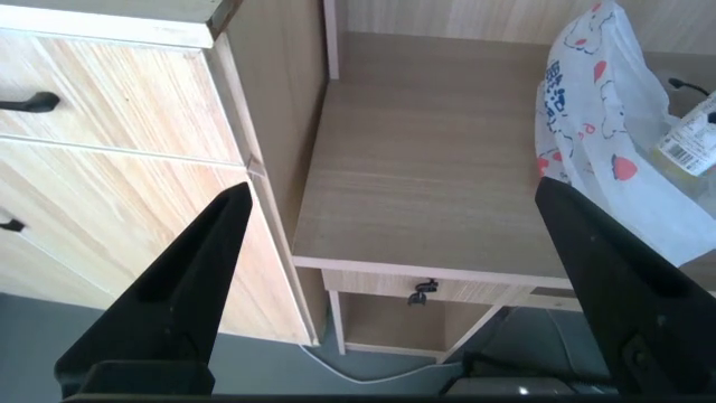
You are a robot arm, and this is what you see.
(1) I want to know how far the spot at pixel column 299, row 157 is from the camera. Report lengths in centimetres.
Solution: 49.8
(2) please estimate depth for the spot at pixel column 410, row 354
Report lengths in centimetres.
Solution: 97.3
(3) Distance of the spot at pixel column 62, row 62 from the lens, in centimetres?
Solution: 27.7
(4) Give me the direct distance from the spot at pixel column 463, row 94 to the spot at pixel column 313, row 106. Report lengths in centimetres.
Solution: 23.6
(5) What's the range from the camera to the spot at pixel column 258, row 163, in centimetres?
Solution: 37.3
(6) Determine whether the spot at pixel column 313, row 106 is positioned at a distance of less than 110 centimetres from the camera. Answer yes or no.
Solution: yes
